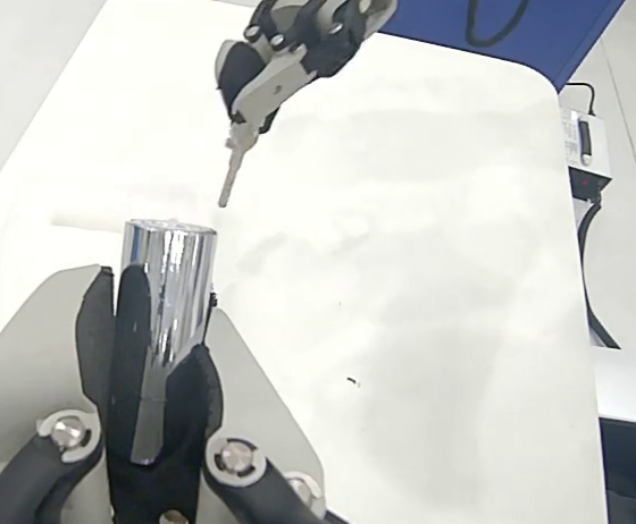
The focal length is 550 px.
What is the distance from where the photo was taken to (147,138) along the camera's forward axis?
59.9 centimetres

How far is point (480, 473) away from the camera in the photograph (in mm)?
468

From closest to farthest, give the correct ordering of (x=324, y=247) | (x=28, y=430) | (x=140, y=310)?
(x=28, y=430) → (x=140, y=310) → (x=324, y=247)

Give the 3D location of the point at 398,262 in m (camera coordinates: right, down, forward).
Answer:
(0.076, 0.002, 0.579)

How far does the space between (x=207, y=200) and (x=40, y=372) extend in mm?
497

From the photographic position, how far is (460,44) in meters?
1.415

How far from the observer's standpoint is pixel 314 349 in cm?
49.5

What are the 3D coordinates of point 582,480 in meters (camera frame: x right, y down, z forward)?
(0.211, 0.177, 0.488)

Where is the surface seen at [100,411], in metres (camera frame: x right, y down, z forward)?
(-0.038, 0.026, 0.090)

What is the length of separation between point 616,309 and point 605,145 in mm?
485

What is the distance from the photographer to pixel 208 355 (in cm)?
10.4

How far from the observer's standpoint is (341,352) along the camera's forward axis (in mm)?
501

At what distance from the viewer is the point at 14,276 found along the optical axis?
42.1 cm

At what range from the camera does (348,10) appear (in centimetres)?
34.7

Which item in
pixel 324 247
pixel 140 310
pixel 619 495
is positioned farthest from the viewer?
pixel 619 495

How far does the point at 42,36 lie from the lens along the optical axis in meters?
1.601

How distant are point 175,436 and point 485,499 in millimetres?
415

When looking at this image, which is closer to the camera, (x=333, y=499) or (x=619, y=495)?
(x=333, y=499)

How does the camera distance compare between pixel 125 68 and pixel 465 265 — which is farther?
pixel 125 68

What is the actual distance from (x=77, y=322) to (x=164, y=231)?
2.5 cm

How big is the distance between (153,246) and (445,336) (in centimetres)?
46.5

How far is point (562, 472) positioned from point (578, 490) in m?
0.017

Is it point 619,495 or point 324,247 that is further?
point 619,495
